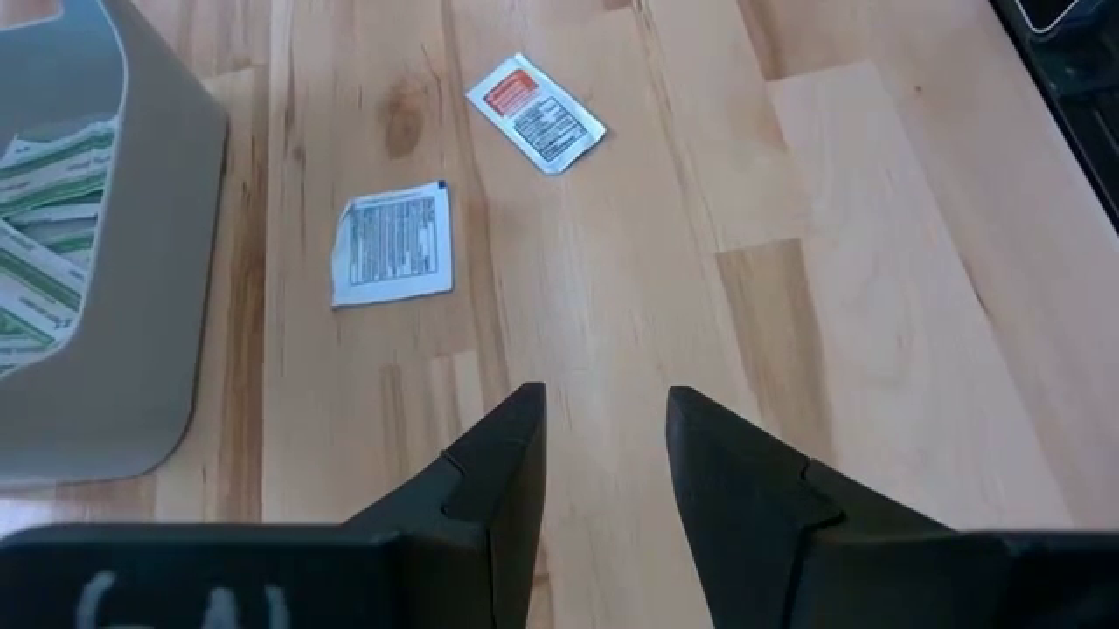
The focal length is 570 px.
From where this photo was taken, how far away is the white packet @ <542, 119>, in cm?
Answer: 24.3cm.
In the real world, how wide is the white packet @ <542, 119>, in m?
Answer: 0.032m.
